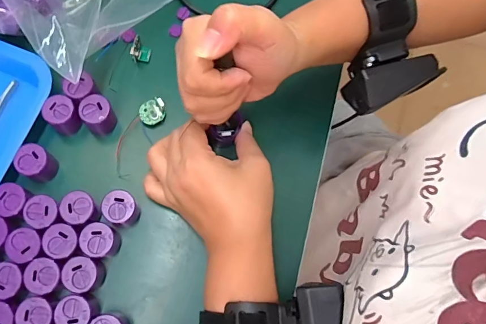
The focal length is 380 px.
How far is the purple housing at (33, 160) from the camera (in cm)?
34.6
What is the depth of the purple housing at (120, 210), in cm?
33.6
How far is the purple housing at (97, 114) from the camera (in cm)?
36.1
